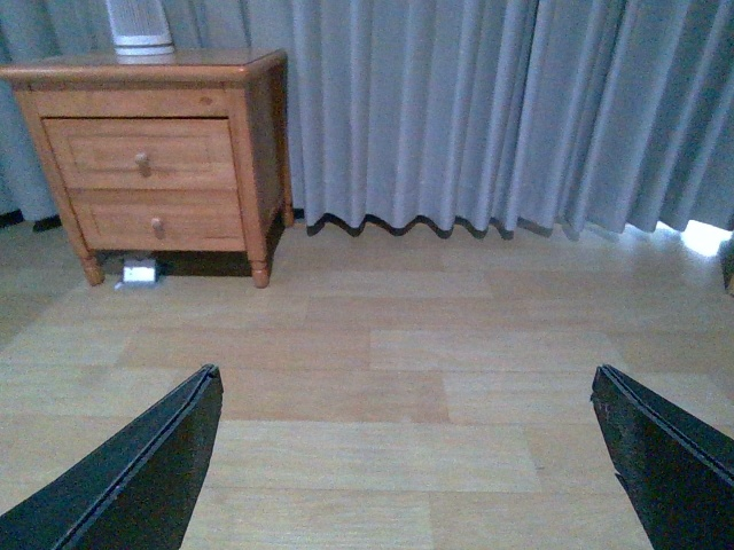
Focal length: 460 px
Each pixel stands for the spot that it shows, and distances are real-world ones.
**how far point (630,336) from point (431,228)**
0.626m

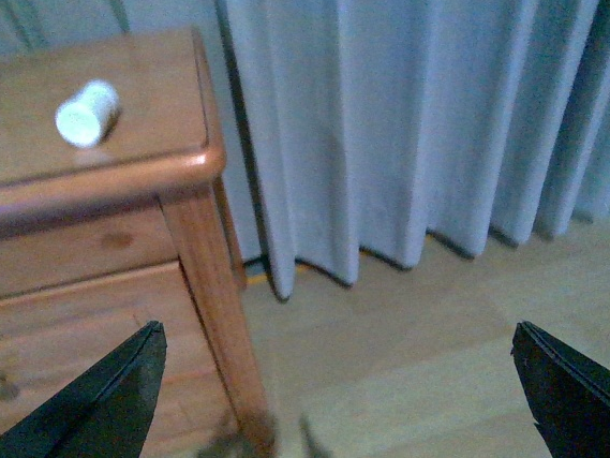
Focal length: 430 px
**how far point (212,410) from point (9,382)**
0.210m

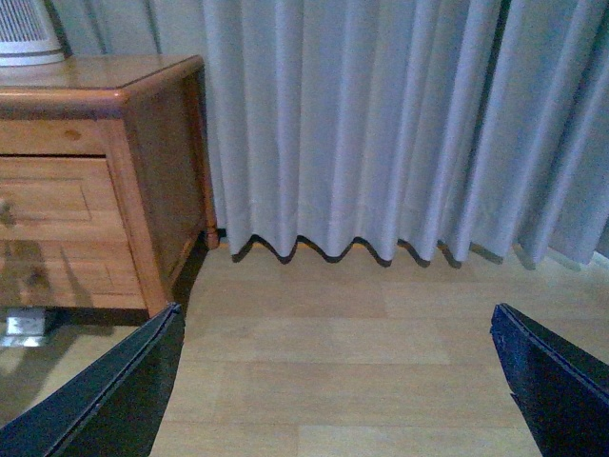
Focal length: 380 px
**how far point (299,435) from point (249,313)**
0.308m

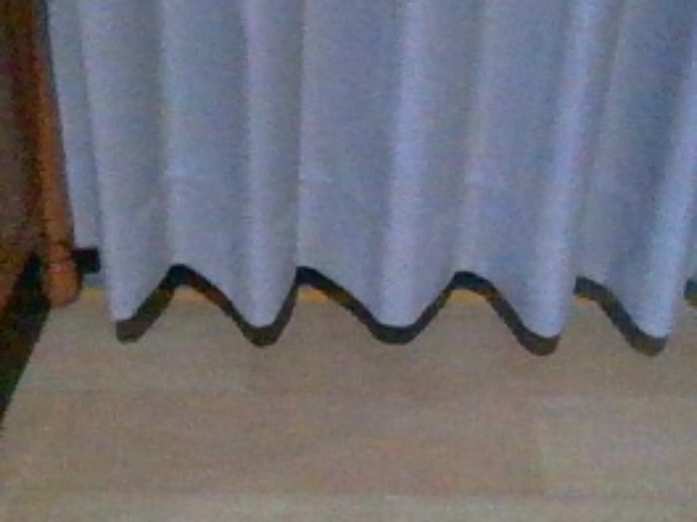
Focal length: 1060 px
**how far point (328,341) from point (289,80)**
0.272m

